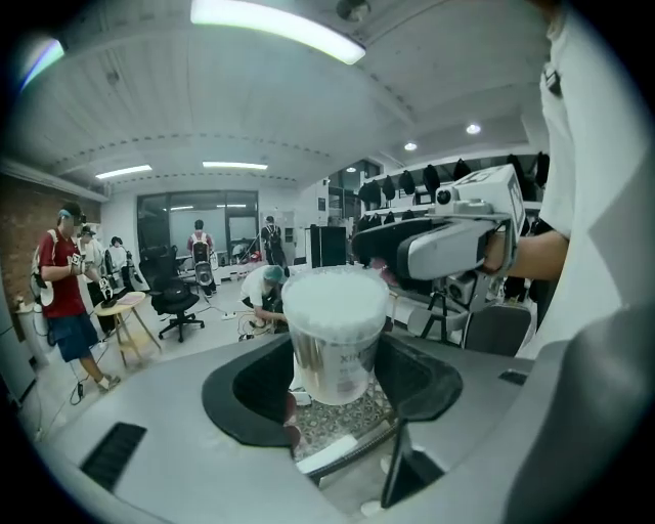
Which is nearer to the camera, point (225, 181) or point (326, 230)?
point (326, 230)

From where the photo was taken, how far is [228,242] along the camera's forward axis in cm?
403.7

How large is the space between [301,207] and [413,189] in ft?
13.569

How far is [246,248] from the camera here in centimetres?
435.3

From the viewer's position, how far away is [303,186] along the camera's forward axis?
15.463 ft

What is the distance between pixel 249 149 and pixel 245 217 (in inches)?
87.07

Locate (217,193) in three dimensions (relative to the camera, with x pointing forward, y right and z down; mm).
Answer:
(3649, -3267, -1919)

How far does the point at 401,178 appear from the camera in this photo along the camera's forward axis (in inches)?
56.19

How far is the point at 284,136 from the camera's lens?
7.226ft

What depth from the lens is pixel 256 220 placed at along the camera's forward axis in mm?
4418

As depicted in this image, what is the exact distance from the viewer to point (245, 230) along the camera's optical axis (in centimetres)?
427.8

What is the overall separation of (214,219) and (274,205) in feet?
6.029

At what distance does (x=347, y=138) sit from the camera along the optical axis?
2.365 metres

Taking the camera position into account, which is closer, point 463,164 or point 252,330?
point 463,164

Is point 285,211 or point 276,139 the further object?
point 285,211

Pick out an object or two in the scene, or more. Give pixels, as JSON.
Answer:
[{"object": "container", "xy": [335, 337]}]

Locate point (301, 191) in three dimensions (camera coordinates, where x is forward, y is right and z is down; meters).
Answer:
(4.881, -1.005, -2.310)

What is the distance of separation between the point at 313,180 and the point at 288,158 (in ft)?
4.353
